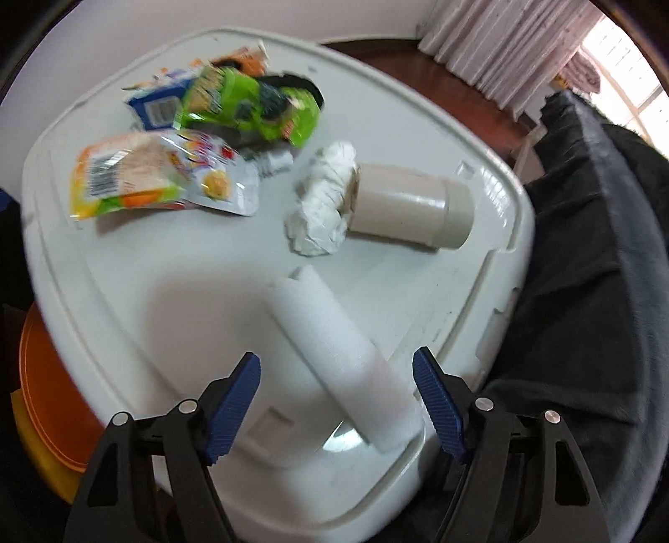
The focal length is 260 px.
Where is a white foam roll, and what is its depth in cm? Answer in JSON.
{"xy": [381, 408], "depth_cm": 13.5}
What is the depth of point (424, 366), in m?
0.100
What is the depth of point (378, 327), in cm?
16.3
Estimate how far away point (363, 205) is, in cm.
14.5
